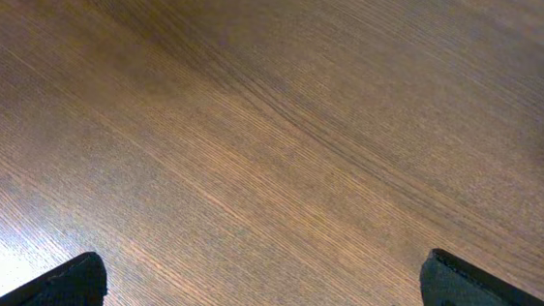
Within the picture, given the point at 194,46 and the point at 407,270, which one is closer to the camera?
the point at 407,270

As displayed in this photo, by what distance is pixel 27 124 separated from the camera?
1.002 feet

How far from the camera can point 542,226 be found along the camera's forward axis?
30.2 centimetres

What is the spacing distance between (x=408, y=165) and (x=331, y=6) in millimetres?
209

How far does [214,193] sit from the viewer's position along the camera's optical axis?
29.4 centimetres

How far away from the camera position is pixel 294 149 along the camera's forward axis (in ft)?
1.029

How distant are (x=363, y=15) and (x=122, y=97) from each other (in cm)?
28.9

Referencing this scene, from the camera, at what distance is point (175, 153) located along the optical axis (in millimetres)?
304

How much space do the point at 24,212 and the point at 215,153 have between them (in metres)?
0.178

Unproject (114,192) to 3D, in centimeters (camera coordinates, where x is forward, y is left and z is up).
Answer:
(28.8, 14.6, -3.6)

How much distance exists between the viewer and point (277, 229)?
11.26 inches

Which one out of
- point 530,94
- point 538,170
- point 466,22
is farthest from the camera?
point 466,22

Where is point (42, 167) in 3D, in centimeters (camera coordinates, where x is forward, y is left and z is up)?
(29.2, 21.7, -1.3)

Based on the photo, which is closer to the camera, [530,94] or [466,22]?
[530,94]

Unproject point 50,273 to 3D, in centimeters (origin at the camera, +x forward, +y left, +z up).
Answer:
(7.3, 5.3, -2.9)

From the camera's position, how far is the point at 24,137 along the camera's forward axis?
0.301 metres

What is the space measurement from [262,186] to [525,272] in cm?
25.5

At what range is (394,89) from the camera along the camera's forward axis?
1.129 ft

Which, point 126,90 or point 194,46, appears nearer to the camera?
point 126,90

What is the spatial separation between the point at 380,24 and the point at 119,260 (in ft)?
1.227

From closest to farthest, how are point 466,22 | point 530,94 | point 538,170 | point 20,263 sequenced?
point 20,263
point 538,170
point 530,94
point 466,22

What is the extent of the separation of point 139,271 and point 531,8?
1.776 ft

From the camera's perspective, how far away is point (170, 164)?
301 millimetres
